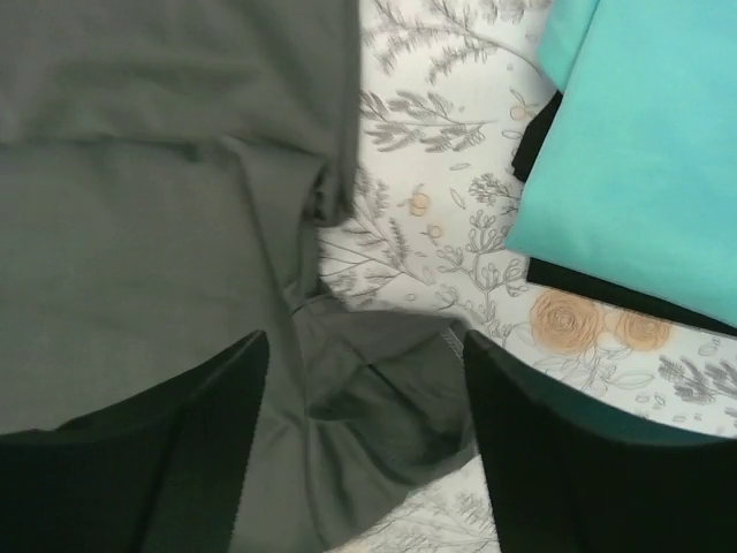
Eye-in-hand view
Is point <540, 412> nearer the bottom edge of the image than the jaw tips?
yes

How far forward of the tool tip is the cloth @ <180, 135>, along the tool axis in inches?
7.3

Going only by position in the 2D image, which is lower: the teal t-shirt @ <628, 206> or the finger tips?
the finger tips

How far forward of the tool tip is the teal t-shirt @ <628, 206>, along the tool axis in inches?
3.1

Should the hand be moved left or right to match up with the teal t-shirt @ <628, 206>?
right

